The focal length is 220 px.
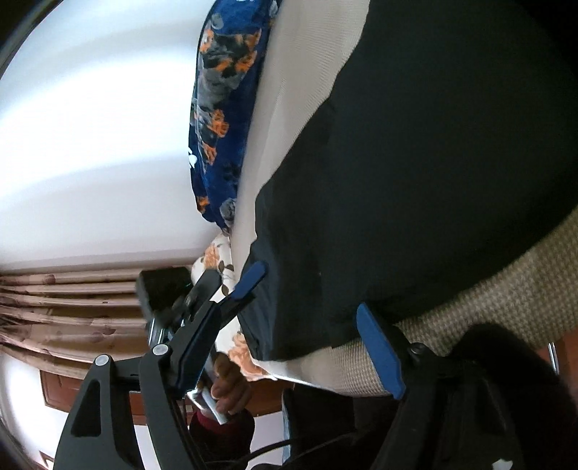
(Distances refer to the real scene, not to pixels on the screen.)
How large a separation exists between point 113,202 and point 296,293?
0.93m

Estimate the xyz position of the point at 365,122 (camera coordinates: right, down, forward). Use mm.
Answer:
(49, -78, 120)

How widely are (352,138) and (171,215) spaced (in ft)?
3.19

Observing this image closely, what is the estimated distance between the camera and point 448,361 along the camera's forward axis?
63mm

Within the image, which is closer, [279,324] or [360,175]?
[360,175]

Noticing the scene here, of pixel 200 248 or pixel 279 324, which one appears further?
pixel 200 248

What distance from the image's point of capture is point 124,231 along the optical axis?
0.89 meters

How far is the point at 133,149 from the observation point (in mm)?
580

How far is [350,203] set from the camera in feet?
0.47

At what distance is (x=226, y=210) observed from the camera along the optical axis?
0.72 m

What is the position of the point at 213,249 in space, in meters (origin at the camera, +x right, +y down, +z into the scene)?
(-0.319, 0.018, 0.909)

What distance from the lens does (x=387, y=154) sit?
0.11m

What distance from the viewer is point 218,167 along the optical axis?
56.6 cm

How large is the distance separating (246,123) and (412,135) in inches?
18.62

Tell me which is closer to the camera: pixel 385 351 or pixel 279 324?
pixel 385 351

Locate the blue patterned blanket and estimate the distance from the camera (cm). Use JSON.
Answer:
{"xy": [220, 119], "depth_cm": 44.8}

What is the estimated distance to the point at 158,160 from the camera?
2.160 feet

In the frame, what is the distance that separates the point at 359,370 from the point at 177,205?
37.21 inches
